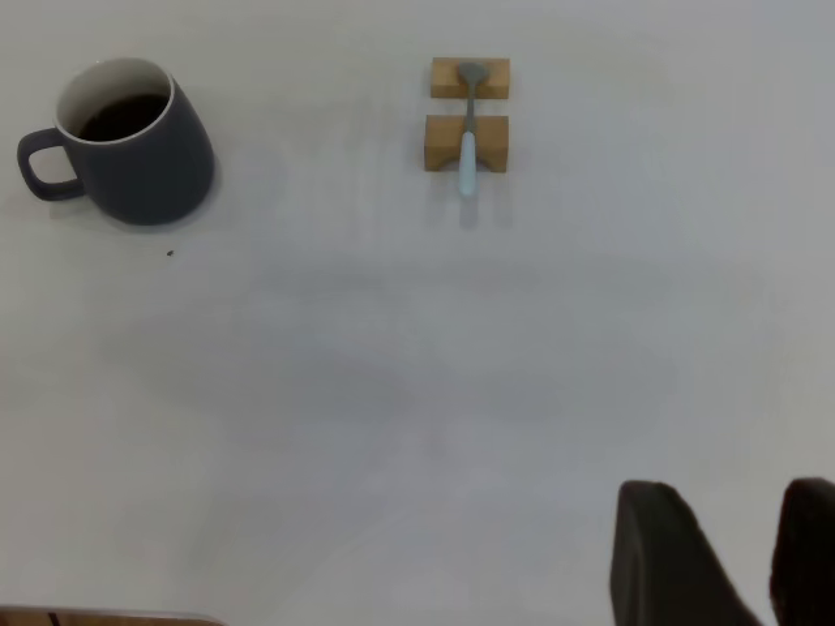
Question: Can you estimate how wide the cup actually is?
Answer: 105 mm.

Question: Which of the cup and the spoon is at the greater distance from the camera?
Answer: The spoon.

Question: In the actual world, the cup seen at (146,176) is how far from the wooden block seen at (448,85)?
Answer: 238 mm.

